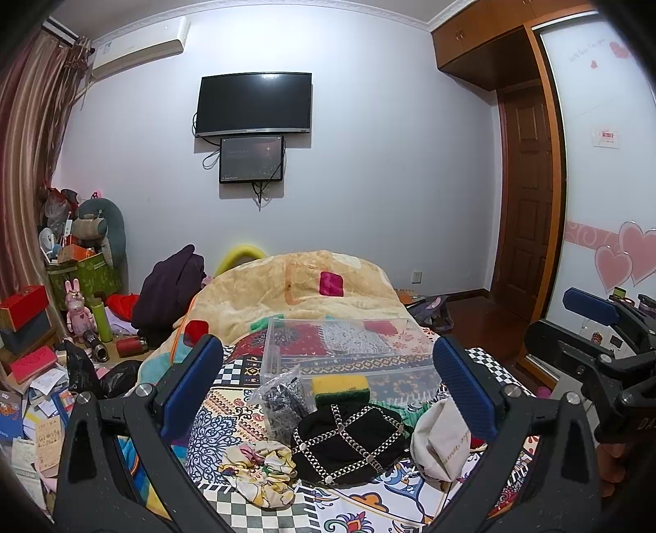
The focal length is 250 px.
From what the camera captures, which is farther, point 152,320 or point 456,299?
point 456,299

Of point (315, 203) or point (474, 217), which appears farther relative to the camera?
point (474, 217)

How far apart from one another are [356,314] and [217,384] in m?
0.474

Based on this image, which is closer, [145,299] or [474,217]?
[145,299]

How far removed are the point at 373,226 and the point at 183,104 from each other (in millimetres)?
1577

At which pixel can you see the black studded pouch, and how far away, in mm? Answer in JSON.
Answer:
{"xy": [349, 441], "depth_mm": 207}

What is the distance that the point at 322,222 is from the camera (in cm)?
163.3

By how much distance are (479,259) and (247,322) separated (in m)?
2.117

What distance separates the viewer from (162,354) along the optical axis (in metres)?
0.542

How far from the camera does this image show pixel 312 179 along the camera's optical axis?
1541mm

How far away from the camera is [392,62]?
140.1 cm

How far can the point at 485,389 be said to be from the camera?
0.064 metres

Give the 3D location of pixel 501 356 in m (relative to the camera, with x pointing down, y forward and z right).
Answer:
(0.566, 1.217, 1.071)

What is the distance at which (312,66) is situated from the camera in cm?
131.6

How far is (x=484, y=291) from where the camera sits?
6.891 feet

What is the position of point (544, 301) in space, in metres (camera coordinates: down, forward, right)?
(0.187, 0.928, 1.103)

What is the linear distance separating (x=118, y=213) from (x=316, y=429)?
1.784 m

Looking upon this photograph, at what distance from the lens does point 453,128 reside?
1634 mm

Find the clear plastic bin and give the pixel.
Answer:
[349,349]
